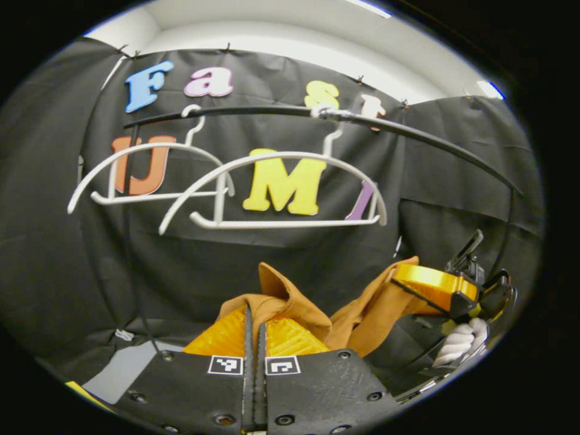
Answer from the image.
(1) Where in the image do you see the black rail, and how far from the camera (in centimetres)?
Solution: (354, 118), 21.0 cm
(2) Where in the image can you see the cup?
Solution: The camera can't see the cup from here.
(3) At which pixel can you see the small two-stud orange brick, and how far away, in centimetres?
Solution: I can't find the small two-stud orange brick in this picture.
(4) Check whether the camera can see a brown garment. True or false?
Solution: True
